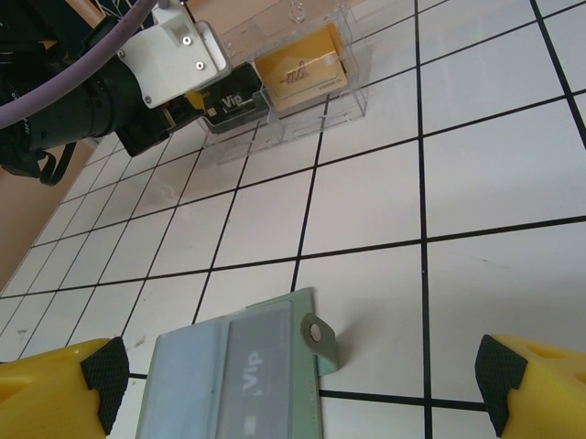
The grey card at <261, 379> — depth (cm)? 24.3
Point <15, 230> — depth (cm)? 69.5
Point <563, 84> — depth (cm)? 25.1
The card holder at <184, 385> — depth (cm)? 27.8
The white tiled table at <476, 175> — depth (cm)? 24.8
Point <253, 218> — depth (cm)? 35.5
